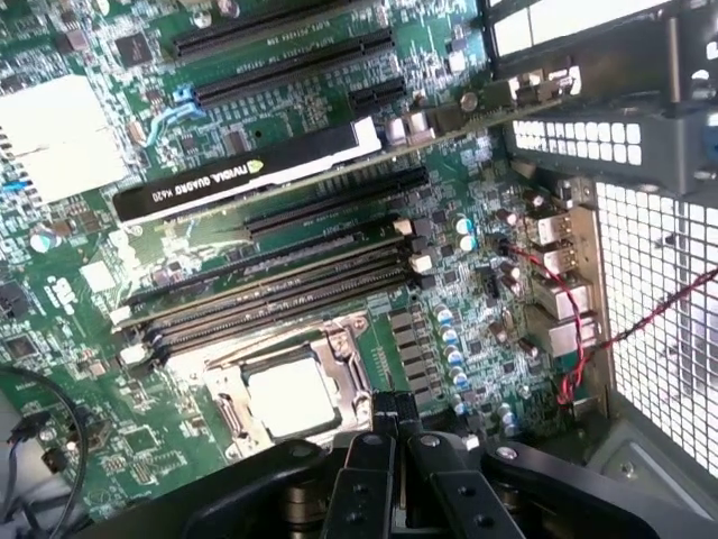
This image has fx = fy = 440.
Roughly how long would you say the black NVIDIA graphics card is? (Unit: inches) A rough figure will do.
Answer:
3 in
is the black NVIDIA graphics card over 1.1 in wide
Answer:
No
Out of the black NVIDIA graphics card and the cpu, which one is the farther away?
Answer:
The cpu
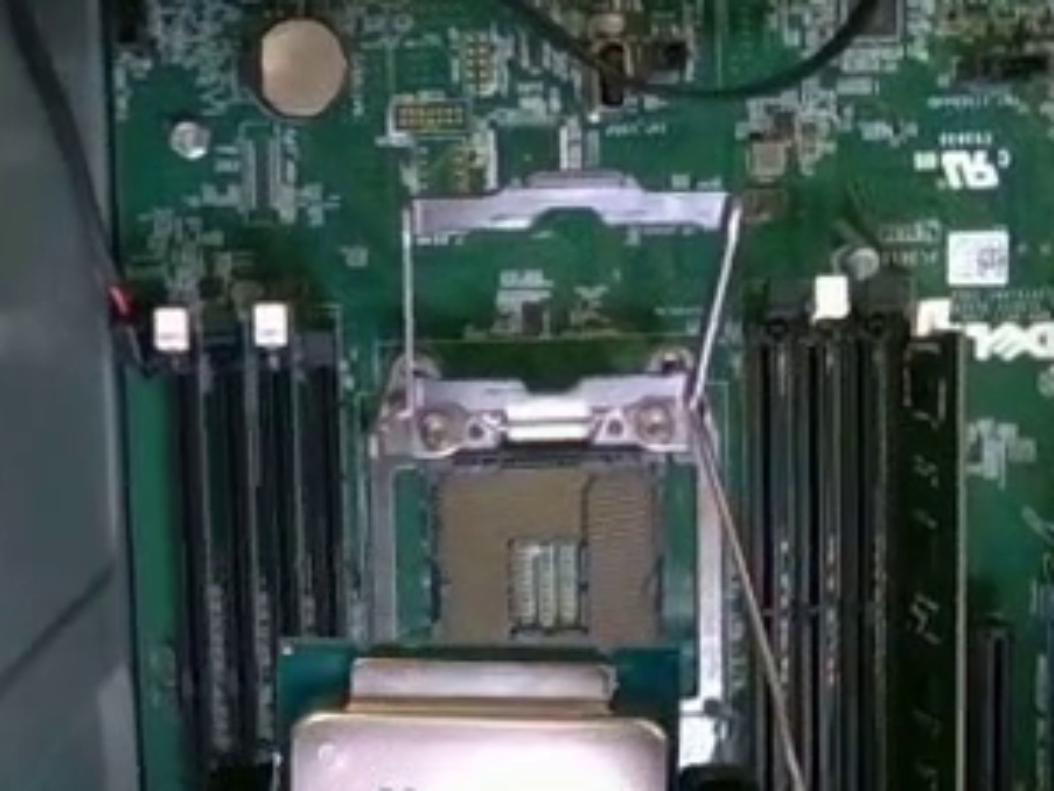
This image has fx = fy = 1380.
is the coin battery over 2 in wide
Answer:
No
